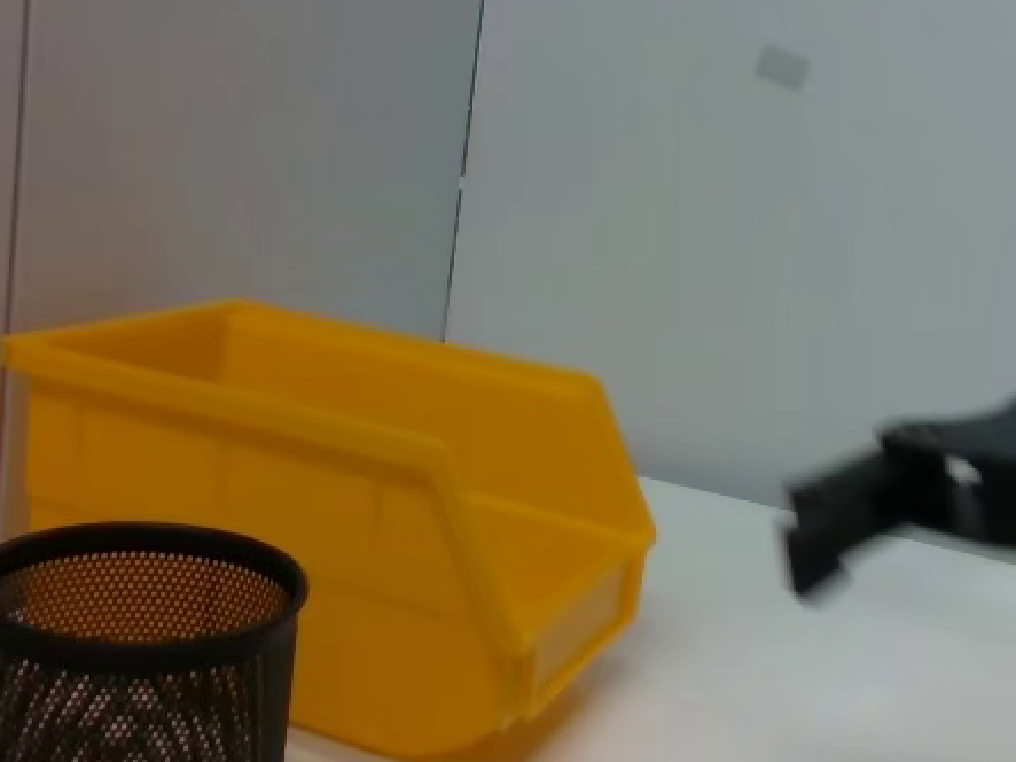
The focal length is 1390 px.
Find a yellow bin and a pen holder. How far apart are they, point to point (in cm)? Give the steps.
Yellow bin: at (310, 526), depth ≈ 47.5 cm
Pen holder: at (127, 673), depth ≈ 31.6 cm
Offset across the image ≈ 1.3 cm
Depth offset = 47.5 - 31.6 = 15.9 cm
Straight-line distance = √(offset across the image² + depth offset²) = √(1.3² + 15.9²) = 16.0 cm
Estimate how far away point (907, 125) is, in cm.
82.2
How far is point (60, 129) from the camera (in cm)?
55.1
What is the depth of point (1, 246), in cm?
53.1
